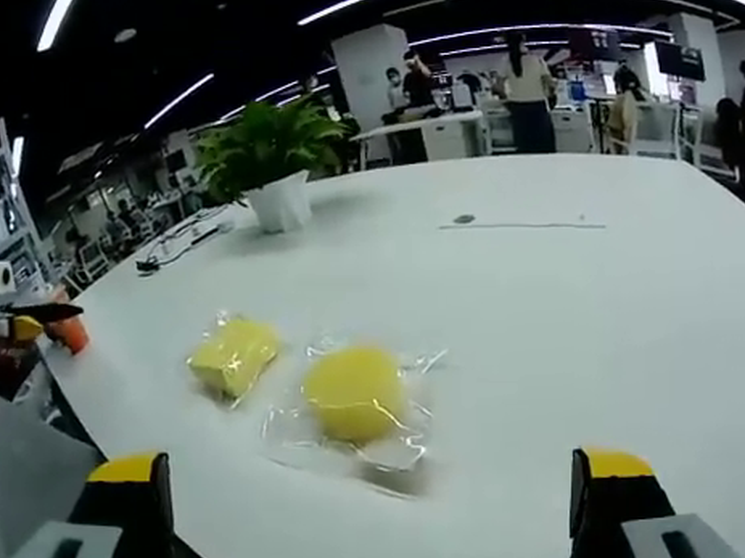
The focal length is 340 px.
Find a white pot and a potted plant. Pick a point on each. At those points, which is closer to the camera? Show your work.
White pot: pixel (280, 205), depth ~ 75.2 cm
Potted plant: pixel (259, 160), depth ~ 64.4 cm
Comparison: 64.4 < 75.2
Closer to the camera: potted plant
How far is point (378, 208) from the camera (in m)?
0.769
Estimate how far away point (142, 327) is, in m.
0.584
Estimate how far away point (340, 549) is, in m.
0.179
